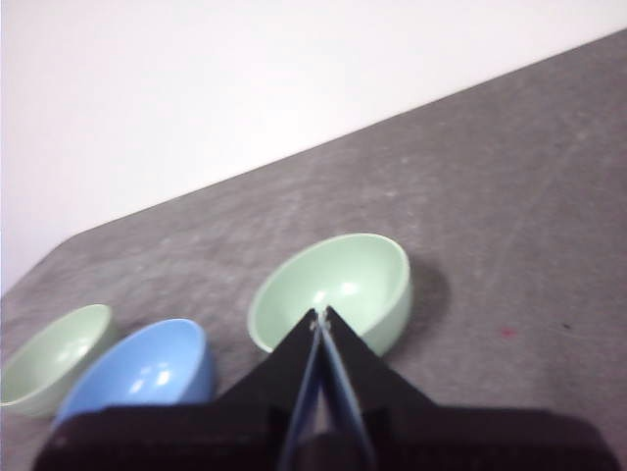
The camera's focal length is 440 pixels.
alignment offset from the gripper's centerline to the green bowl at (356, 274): Right 32 millimetres, down 108 millimetres.
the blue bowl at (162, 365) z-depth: 425 millimetres.
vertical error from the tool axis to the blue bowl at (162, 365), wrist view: Down 199 millimetres.
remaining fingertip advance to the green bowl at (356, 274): 247 millimetres.
